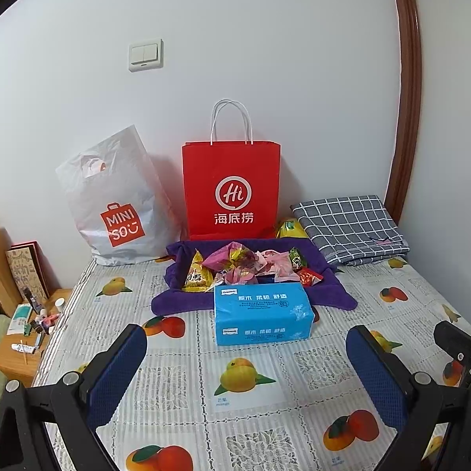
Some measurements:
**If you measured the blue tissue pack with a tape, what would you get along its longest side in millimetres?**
151

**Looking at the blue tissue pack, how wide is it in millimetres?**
99

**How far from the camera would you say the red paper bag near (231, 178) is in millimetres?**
537

